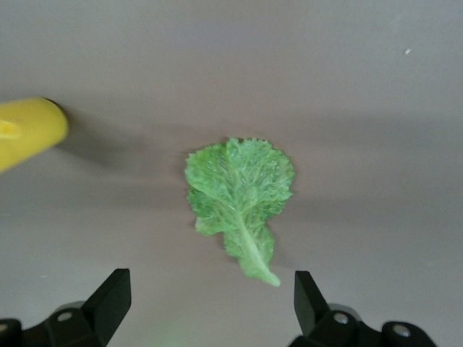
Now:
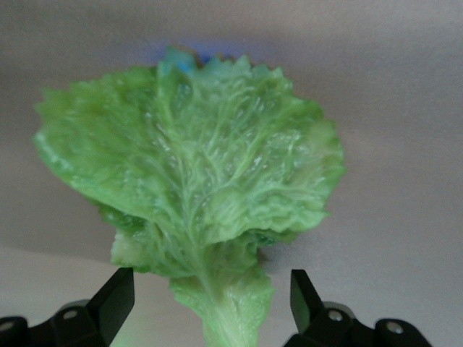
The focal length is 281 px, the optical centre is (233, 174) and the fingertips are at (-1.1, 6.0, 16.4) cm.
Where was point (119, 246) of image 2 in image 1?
[199, 224]
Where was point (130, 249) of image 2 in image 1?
[204, 225]
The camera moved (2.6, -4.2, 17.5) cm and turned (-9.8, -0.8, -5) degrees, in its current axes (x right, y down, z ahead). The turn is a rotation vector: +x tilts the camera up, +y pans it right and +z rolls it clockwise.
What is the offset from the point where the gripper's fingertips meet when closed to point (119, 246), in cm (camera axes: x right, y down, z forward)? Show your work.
Same point in image 1: (199, 224)
Lens distortion: small
Without the rotation = (199, 224) rotated by (9.8, 0.8, 5) degrees = (201, 173)
Parallax in x = 201 - 119 = 82 px
Pixels from centre = 201 - 233 = -32 px
Depth = (focal length * move right - pixels from centre * move ahead) / parallax = (281 * 2.6 - (-32) * 17.5) / 82 = (730.6 - (-560)) / 82 = 1290.6 / 82 = 15.7 cm
Right of the camera = (x - centre x) * depth / focal length = (119 - 233) * 15.7 / 281 = -6.4 cm
Down from the camera = (y - centre y) * depth / focal length = (246 - 174) * 15.7 / 281 = 4.0 cm
From the fingertips = (right, down, depth) - fingertips = (-6.4, 4.0, 15.7) - (-1.1, 6.0, 16.4) = (-5.3, -2.0, -0.7) cm
Between the fingers? no
